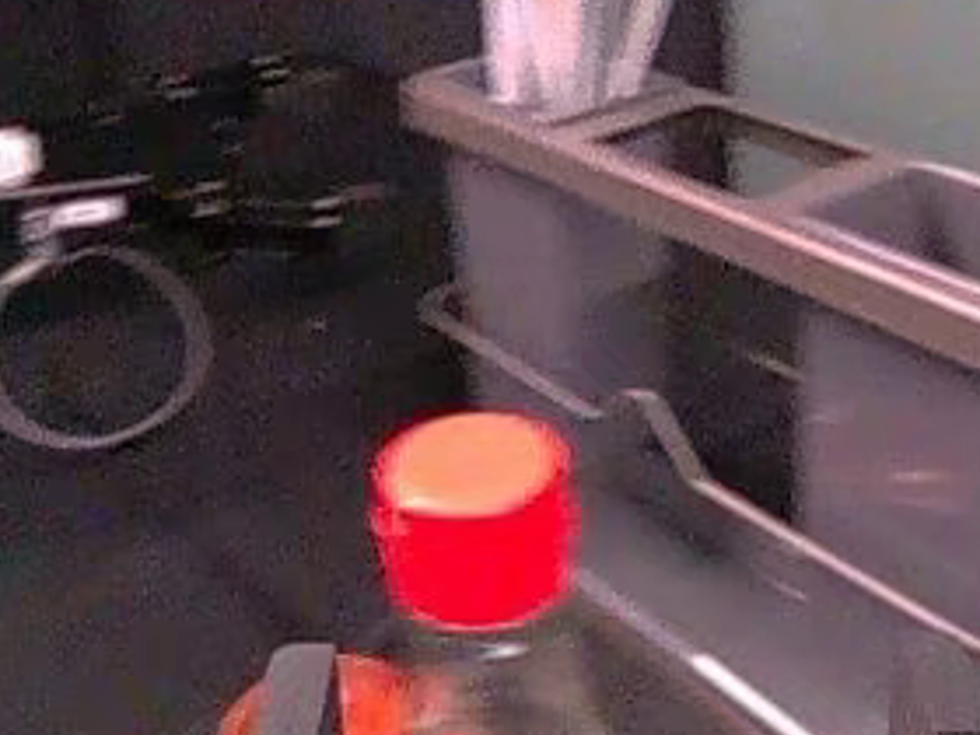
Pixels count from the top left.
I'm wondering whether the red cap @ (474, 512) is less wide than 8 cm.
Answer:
yes
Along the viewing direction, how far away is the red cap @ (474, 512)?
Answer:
8.3 in
